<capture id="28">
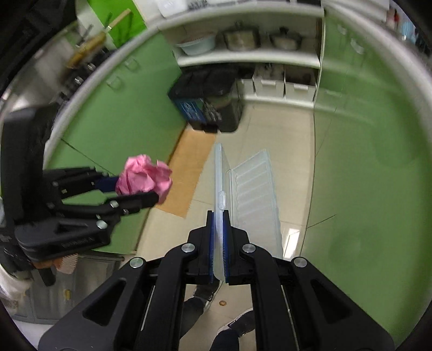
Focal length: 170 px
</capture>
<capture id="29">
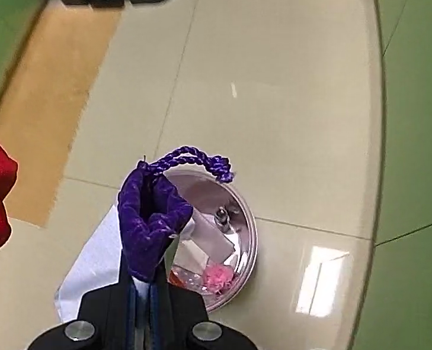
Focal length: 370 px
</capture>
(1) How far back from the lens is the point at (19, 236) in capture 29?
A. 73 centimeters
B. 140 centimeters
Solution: A.
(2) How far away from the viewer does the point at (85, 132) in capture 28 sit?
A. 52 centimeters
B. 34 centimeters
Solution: A.
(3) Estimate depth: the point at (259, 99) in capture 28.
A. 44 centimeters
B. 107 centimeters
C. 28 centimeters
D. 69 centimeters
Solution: B.
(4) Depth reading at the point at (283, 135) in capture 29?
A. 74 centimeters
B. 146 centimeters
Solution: A.
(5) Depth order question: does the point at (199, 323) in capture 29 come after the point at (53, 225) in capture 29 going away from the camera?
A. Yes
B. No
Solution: B.
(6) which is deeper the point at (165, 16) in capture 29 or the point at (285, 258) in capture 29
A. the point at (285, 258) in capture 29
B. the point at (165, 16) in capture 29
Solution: B.
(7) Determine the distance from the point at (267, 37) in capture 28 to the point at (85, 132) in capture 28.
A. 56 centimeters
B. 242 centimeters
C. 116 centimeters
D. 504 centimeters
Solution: C.
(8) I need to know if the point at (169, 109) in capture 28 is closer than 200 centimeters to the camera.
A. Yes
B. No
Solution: A.
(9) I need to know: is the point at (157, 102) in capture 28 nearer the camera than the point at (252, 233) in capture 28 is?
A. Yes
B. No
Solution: B.
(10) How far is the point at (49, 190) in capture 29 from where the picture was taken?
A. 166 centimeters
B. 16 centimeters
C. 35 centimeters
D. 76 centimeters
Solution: D.
